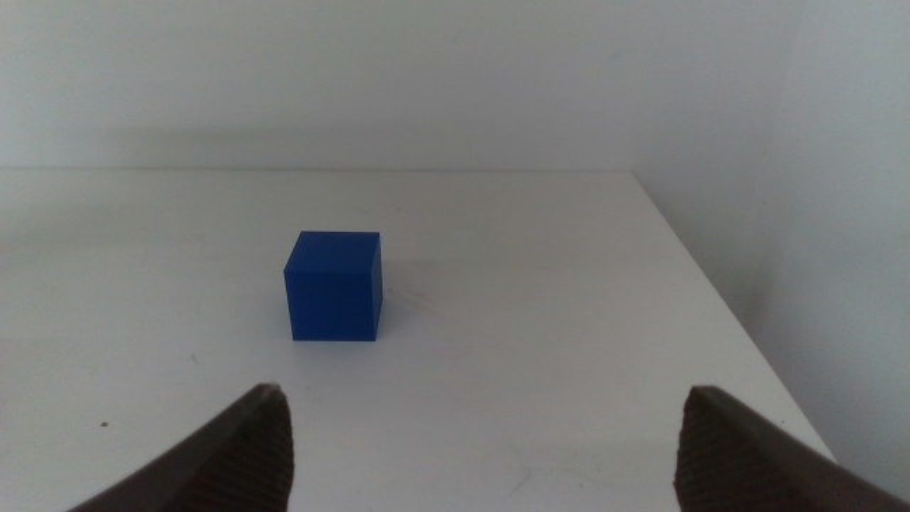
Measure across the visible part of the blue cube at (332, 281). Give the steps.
Actual size ≈ 6.9 cm
Endpoints: (332, 232), (332, 340)
Size in pixels = 340 − 232 = 108 px
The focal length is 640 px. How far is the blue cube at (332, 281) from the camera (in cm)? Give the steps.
Depth = focal length × actual size ÷ size in pixels = 640 × 6.9 ÷ 108 = 40.9 cm
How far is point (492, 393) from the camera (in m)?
0.368
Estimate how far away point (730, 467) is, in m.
0.099
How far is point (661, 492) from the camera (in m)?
0.308
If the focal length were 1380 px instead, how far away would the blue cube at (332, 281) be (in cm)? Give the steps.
Depth = focal length × actual size ÷ size in pixels = 1380 × 6.9 ÷ 108 = 88.2 cm
